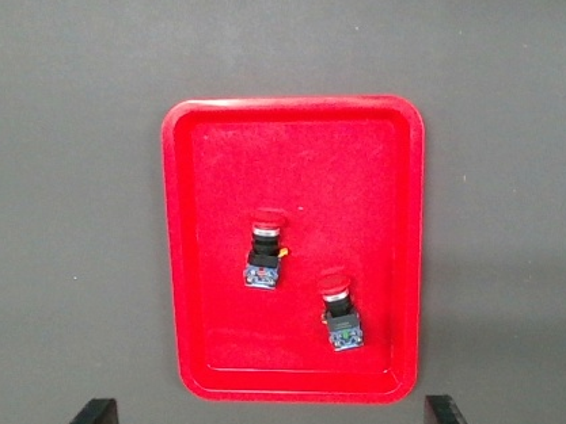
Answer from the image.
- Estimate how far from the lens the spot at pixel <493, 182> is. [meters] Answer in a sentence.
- From the viewpoint of this photo, the spot at pixel <493, 182> is 0.544 m away.
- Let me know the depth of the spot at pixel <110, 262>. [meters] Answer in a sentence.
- From the look of it, the spot at pixel <110, 262> is 0.609 m from the camera.
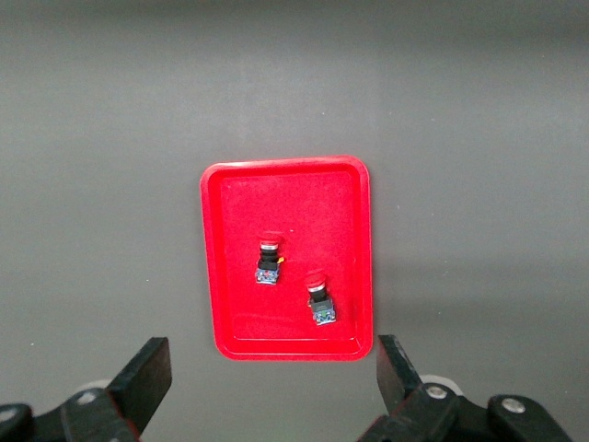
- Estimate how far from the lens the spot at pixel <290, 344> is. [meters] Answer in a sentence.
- From the viewpoint of this photo, the spot at pixel <290, 344> is 0.613 m away.
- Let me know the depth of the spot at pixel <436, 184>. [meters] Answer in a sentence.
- From the look of it, the spot at pixel <436, 184> is 0.556 m from the camera.
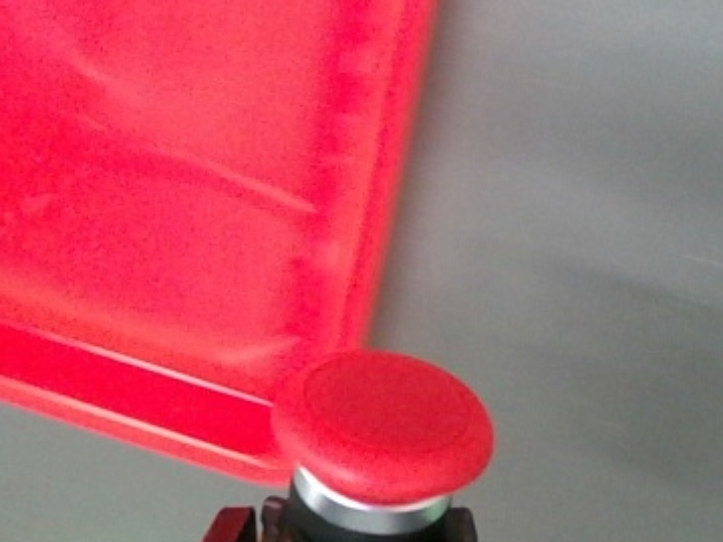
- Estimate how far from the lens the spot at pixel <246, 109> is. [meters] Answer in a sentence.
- From the viewpoint of this photo, the spot at pixel <246, 109> is 0.314 m away.
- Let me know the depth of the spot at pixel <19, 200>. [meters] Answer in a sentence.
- From the look of it, the spot at pixel <19, 200> is 0.366 m from the camera.
